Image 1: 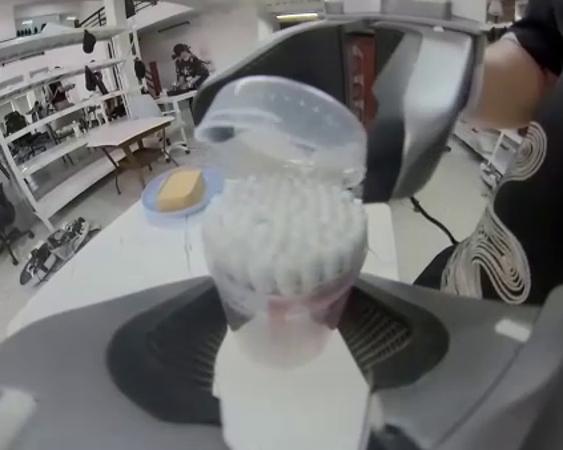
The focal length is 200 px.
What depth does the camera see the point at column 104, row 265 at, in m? Approximately 0.38 meters
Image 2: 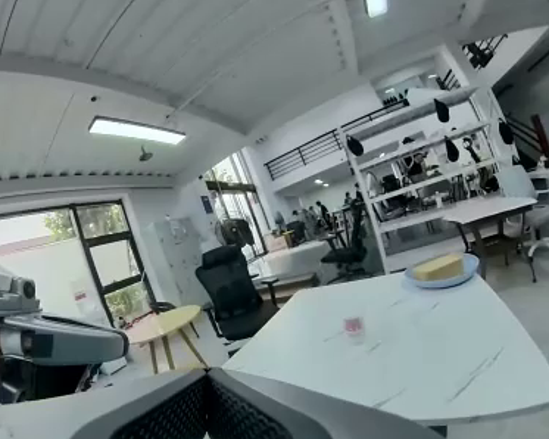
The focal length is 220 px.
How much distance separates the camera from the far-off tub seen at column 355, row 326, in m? Approximately 0.49 meters
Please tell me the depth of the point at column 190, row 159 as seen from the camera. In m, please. Approximately 4.16 meters
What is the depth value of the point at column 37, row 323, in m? Approximately 0.09 meters
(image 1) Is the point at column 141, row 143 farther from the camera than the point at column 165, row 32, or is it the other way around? The point at column 165, row 32
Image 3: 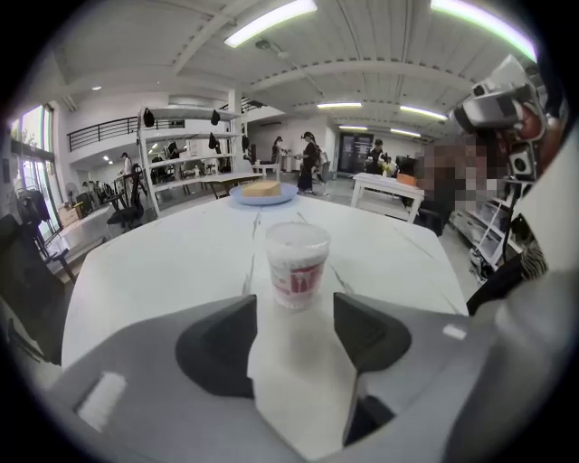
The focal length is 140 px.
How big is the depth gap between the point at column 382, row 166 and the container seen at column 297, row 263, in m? Approximately 2.04 meters
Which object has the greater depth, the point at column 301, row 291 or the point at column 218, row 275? The point at column 218, row 275
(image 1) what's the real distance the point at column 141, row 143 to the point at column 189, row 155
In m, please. Approximately 0.73 meters
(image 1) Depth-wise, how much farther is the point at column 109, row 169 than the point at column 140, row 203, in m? Approximately 1.44 meters
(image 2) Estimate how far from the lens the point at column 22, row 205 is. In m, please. Approximately 1.83 meters
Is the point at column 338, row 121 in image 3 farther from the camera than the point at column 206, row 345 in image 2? Yes
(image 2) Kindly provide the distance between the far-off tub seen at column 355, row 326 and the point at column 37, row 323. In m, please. Approximately 0.57 meters
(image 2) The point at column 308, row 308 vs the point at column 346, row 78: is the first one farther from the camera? No
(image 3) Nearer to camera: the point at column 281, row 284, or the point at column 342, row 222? The point at column 281, row 284
